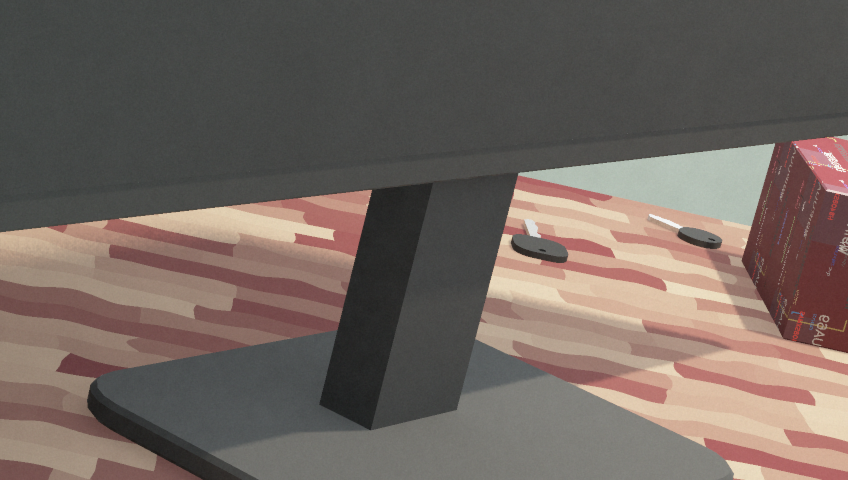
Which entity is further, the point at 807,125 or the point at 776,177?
the point at 776,177

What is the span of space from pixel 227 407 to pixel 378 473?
6.5 cm

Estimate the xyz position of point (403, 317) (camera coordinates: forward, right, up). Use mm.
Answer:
(957, -7, -28)

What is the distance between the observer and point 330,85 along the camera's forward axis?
2.796 feet

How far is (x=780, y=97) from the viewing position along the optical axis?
1113 mm

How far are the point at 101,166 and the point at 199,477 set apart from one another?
170 mm

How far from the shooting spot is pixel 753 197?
4.621 meters

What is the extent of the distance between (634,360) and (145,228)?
0.737ft

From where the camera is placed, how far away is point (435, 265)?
961 millimetres

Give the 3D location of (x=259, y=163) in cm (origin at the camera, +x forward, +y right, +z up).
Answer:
(83.7, -5.2, 2.4)

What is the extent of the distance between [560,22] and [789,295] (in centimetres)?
34.3

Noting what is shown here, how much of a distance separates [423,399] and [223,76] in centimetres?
22.1

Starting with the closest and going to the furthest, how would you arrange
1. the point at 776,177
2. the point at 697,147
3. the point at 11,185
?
the point at 11,185 < the point at 697,147 < the point at 776,177

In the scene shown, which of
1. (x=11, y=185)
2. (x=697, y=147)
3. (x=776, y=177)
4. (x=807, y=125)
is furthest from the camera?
(x=776, y=177)

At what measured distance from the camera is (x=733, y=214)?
462.3cm

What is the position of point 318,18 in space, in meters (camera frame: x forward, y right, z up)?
(0.834, -0.033, 0.070)

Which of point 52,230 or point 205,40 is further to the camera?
point 52,230

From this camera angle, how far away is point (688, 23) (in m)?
1.026

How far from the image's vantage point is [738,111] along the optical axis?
1087 mm

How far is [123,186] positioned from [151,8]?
56 millimetres

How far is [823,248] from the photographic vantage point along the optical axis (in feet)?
4.056

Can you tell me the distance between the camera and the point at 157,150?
2.603 ft
